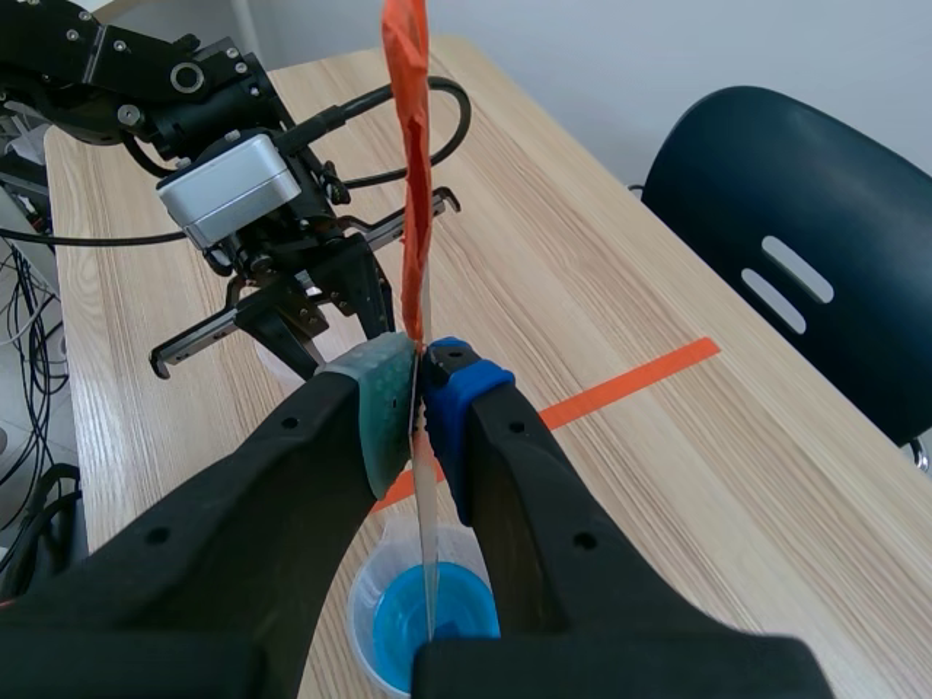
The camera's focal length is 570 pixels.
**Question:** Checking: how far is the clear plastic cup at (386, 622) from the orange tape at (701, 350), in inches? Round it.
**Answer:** 14 inches.

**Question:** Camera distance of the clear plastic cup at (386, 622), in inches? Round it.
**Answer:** 14 inches.

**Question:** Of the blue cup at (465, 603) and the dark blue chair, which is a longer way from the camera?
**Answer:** The dark blue chair.

